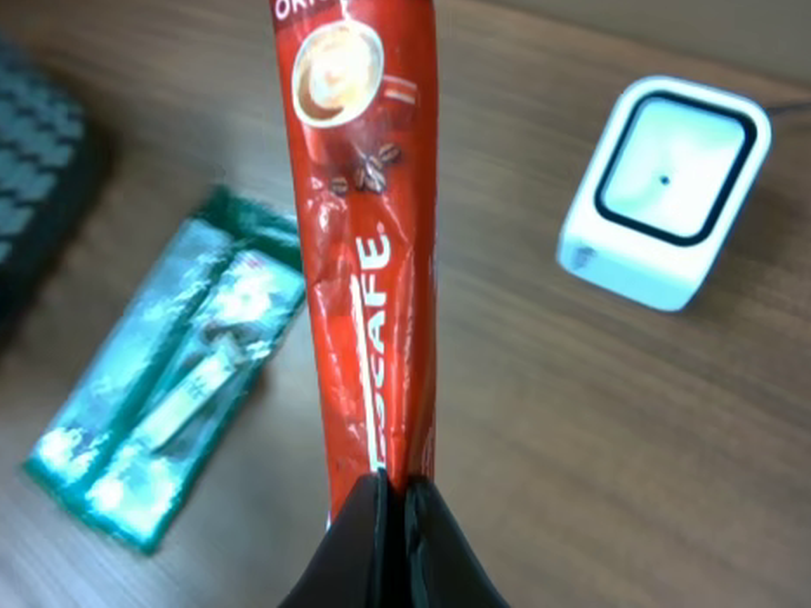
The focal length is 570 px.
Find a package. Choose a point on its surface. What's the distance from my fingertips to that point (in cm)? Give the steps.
Where the fingertips would meet: at (394, 501), depth ≈ 9.5 cm
Package: at (125, 445), depth ≈ 44.6 cm
Forward = object depth - fingertip depth = 44.6 - 9.5 = 35.1 cm
Right of the fingertips ≈ -21.4 cm
Down from the fingertips ≈ 8.6 cm
Straight-line distance = √(forward² + right² + down²) = √(35.1² + (-21.4)² + 8.6²) = 42.0 cm
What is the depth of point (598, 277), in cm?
39.5
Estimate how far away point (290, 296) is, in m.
0.45
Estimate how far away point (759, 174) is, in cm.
40.2
